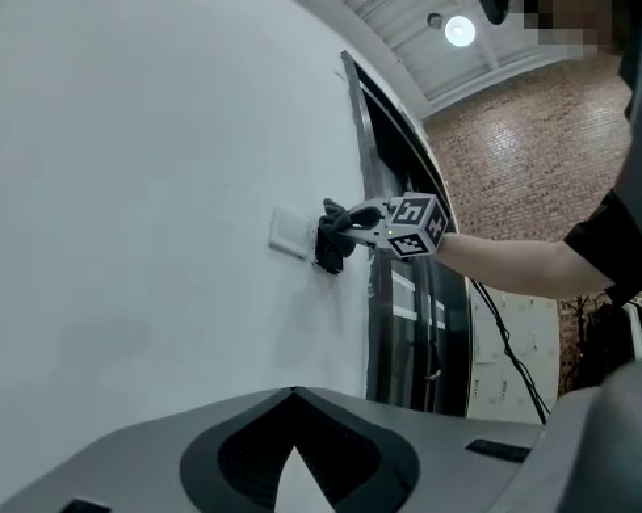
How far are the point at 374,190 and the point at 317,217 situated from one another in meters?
0.272

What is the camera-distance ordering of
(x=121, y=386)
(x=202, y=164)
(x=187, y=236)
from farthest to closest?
(x=202, y=164) → (x=187, y=236) → (x=121, y=386)

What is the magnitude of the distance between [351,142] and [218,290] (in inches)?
26.96

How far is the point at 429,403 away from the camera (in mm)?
1009

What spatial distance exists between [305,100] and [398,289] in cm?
94.6

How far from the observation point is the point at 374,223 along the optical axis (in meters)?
0.356

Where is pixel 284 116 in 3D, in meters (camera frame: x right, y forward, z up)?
(-0.085, 0.462, 0.368)

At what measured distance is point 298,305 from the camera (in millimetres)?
342

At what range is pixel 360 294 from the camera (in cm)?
47.4

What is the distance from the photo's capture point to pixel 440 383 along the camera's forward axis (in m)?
1.344

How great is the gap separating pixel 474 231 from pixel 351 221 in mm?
2604

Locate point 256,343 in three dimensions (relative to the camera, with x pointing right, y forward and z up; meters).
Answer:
(-0.095, 0.268, -0.130)

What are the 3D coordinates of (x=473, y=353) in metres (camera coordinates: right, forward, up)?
(1.437, 1.497, -0.843)

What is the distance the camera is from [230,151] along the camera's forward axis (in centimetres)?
32.2

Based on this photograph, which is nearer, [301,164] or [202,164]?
[202,164]

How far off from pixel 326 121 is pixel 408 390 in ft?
4.359

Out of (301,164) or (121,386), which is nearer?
(121,386)

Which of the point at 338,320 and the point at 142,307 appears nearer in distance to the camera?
the point at 142,307

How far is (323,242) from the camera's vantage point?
16.34 inches

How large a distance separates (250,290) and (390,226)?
0.235 m

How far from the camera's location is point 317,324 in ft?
1.178

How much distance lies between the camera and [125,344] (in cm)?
14.9

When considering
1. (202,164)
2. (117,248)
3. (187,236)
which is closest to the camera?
(117,248)
